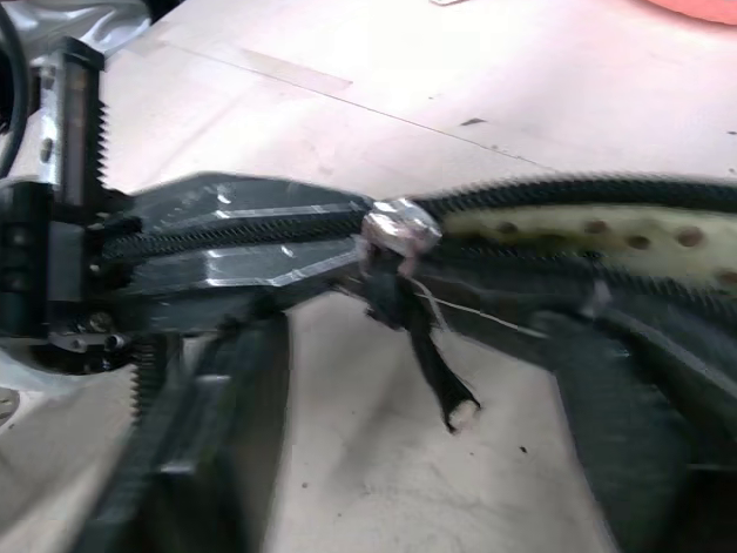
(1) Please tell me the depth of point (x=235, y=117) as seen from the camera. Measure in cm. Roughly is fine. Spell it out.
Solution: Thirty-six centimetres.
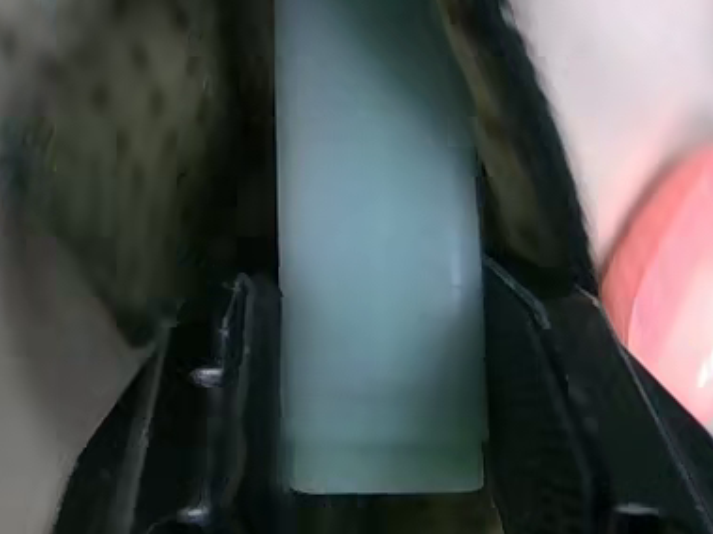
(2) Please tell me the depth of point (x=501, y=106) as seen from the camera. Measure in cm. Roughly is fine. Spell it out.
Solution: Eight centimetres.
